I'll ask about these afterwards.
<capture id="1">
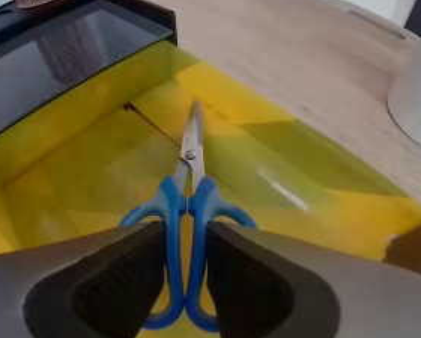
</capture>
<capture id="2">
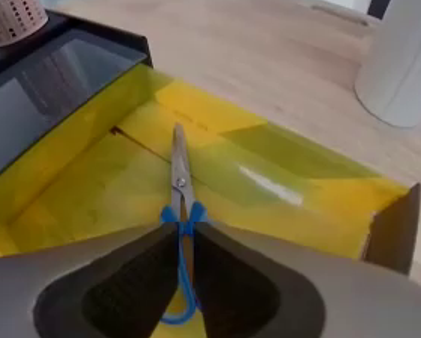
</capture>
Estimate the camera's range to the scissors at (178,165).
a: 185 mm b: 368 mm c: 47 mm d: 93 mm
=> a
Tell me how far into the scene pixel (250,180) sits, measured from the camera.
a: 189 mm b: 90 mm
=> a
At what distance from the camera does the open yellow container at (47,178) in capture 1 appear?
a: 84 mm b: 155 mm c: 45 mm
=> b
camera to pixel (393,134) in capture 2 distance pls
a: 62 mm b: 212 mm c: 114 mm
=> b
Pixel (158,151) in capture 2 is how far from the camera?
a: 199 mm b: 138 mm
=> a
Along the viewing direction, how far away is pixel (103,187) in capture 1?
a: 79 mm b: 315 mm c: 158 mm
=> c
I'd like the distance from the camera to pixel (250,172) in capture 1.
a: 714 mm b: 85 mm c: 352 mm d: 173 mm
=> d
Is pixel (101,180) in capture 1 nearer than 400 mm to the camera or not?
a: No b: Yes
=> b
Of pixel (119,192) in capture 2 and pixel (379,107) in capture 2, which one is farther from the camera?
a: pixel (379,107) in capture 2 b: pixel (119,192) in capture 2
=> a
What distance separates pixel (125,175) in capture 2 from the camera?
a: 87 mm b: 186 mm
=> b
